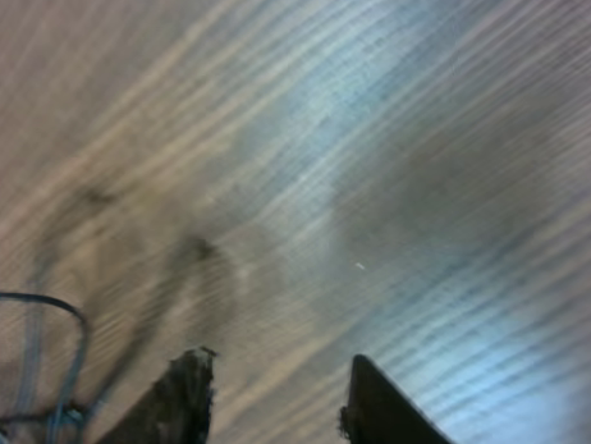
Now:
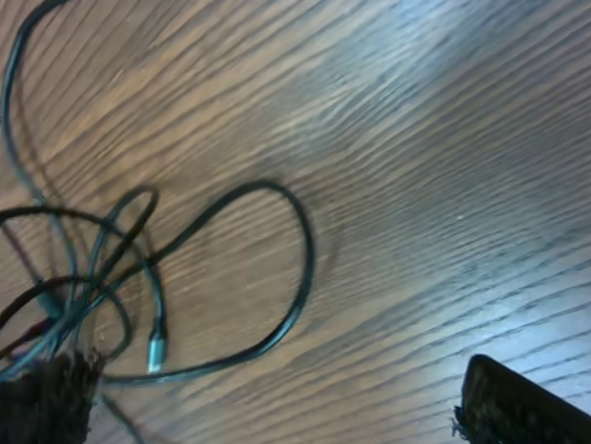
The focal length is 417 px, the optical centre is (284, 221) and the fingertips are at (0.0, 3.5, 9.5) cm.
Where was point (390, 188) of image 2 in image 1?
[298, 244]
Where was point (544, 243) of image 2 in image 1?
[430, 281]
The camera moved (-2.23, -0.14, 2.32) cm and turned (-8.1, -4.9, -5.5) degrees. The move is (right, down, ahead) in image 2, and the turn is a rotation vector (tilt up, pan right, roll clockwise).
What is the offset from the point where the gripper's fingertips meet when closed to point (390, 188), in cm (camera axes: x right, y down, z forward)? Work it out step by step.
Match in image 1: (298, 244)
Lens distortion: small
Corrected for the turn = (298, 244) rotated by (8.1, 4.9, 5.5) degrees = (335, 188)
Disparity in x = 335 - 390 = -55 px
Pixels from centre = 335 - 284 = 51 px
Depth = (focal length * move right - pixels from centre * move ahead) / disparity = (417 * (-2.23) - 51 * 2.32) / (-55) = (-929.91 - 118.32) / (-55) = -1048.23 / (-55) = 19.1 cm
Right of the camera = (x - centre x) * depth / focal length = (390 - 284) * 19.1 / 417 = 4.9 cm
Down from the camera = (y - centre y) * depth / focal length = (188 - 221) * 19.1 / 417 = -1.5 cm
From the fingertips = (right, down, depth) - fingertips = (4.9, -1.5, 19.1) - (0.0, 3.5, 9.5) = (4.9, -5.0, 9.6) cm
Between the fingers? no
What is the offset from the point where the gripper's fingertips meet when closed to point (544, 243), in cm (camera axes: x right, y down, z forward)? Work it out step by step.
Match in image 1: (430, 281)
Lens distortion: small
Corrected for the turn = (430, 281) rotated by (8.1, 4.9, 5.5) degrees = (465, 238)
Disparity in x = 465 - 544 = -79 px
Pixels from centre = 465 - 284 = 181 px
Depth = (focal length * move right - pixels from centre * move ahead) / disparity = (417 * (-2.23) - 181 * 2.32) / (-79) = (-929.91 - 419.92) / (-79) = -1349.83 / (-79) = 17.1 cm
Right of the camera = (x - centre x) * depth / focal length = (544 - 284) * 17.1 / 417 = 10.7 cm
Down from the camera = (y - centre y) * depth / focal length = (243 - 221) * 17.1 / 417 = 0.9 cm
From the fingertips = (right, down, depth) - fingertips = (10.7, 0.9, 17.1) - (0.0, 3.5, 9.5) = (10.7, -2.6, 7.6) cm
Between the fingers? no
